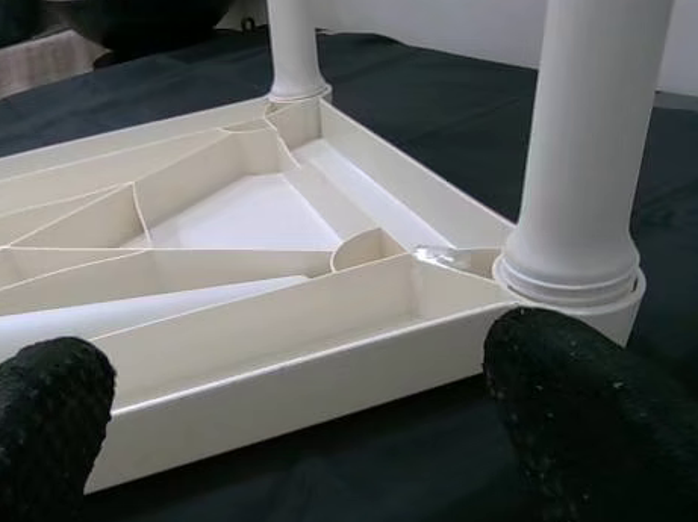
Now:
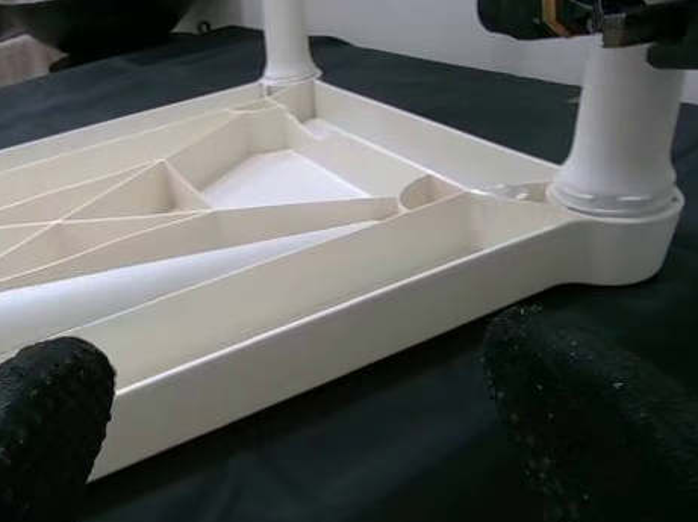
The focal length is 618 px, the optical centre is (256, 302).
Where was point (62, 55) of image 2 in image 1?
[106, 51]
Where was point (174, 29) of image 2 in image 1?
[218, 26]
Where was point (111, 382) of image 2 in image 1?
on the gripper
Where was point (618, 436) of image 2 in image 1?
on the gripper
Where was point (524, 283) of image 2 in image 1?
hidden
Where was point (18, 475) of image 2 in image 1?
on the gripper
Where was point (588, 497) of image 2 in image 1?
on the gripper
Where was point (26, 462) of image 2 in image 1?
on the gripper
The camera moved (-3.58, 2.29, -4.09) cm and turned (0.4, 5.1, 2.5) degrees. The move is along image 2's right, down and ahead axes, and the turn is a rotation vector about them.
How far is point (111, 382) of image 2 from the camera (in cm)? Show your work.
Same point in image 1: it moves with the camera, so can't triangulate
Depth ≈ 10.1 cm
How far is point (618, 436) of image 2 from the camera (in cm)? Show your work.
Same point in image 1: it moves with the camera, so can't triangulate
Depth ≈ 7.0 cm
